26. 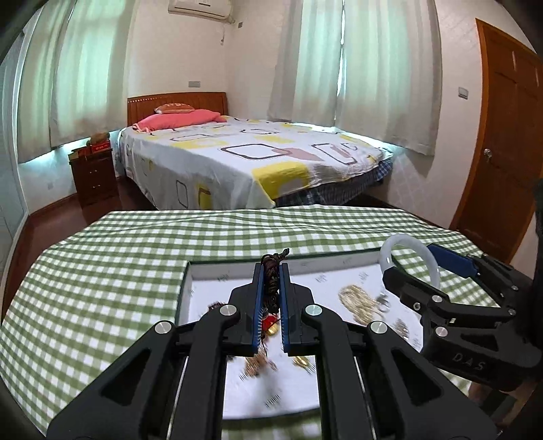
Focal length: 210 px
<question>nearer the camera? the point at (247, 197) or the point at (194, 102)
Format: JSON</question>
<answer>{"estimate": "point at (247, 197)"}</answer>
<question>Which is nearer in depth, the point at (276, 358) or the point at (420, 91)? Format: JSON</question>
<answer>{"estimate": "point at (276, 358)"}</answer>
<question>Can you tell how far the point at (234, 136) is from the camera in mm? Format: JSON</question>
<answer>{"estimate_mm": 1023}</answer>
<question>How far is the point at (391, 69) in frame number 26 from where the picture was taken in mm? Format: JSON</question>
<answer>{"estimate_mm": 1099}</answer>
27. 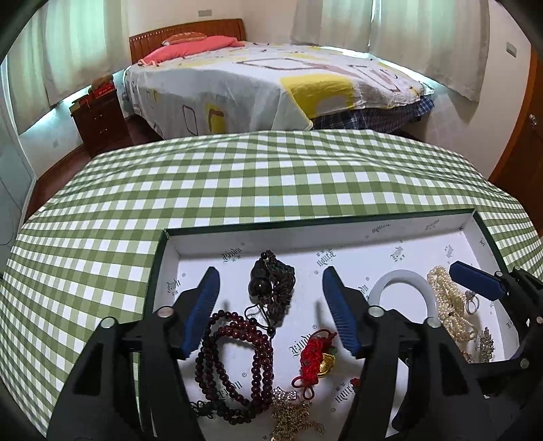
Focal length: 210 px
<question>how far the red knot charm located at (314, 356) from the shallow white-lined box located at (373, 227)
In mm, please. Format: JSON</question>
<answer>{"estimate_mm": 112}</answer>
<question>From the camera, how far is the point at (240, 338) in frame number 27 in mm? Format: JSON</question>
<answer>{"estimate_mm": 118}</answer>
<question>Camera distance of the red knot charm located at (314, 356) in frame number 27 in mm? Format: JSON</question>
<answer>{"estimate_mm": 109}</answer>
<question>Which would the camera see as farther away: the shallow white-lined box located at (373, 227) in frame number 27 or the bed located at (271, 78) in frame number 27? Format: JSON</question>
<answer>{"estimate": "bed"}</answer>
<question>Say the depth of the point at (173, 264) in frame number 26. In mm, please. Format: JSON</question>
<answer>{"estimate_mm": 316}</answer>
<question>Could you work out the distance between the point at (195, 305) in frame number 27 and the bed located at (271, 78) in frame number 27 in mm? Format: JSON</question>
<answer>{"estimate_mm": 390}</answer>
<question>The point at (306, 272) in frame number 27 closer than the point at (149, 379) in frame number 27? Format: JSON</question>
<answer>{"estimate": false}</answer>
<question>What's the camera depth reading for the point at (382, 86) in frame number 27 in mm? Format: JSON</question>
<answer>{"estimate_mm": 590}</answer>
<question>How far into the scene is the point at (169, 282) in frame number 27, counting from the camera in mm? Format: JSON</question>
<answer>{"estimate_mm": 141}</answer>
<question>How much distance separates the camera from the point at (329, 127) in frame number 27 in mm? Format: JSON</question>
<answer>{"estimate_mm": 430}</answer>
